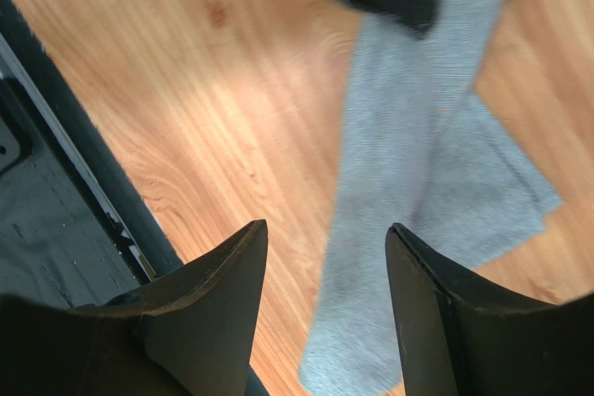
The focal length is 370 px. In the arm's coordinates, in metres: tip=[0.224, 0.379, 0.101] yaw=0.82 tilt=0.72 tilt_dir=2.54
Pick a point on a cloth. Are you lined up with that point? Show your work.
Cloth: pixel (439, 175)
Going straight down, the gripper lands at: (344, 191)
Offset right in the picture ≈ 0.057 m
Offset up in the picture ≈ 0.012 m
Picture right, in the arm's axes = (cos(yaw), sin(yaw)) = (cos(0.82), sin(0.82)) = (0.682, 0.731)
Picture up, in the arm's axes = (-sin(yaw), cos(yaw)) = (-0.731, 0.682)
Move = offset right × picture right + offset up × picture up = 0.057 × (0.682, 0.731) + 0.012 × (-0.731, 0.682) = (0.030, 0.050) m
Goal = tip + move = (0.224, 0.379) + (0.030, 0.050) = (0.254, 0.429) m
Length of the move = √(0.030² + 0.050²) = 0.058 m
Lined up (within 0.02 m)? 0.058 ≥ 0.02, so no
